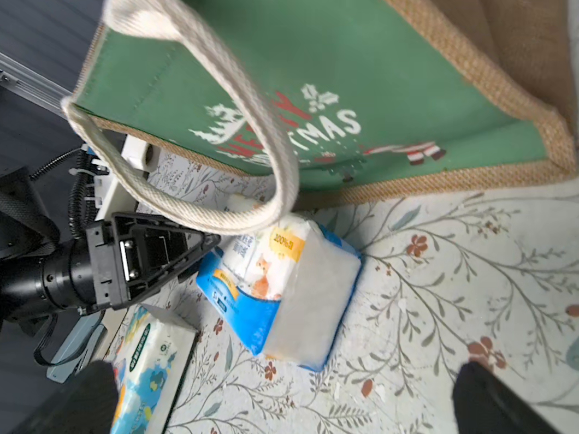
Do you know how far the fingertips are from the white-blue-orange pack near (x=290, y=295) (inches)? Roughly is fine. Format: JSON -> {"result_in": 6}
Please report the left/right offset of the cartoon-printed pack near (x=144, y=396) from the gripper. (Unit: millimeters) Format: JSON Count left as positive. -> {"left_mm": 150}
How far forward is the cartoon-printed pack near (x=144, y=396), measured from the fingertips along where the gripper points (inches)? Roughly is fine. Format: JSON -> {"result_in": 7}
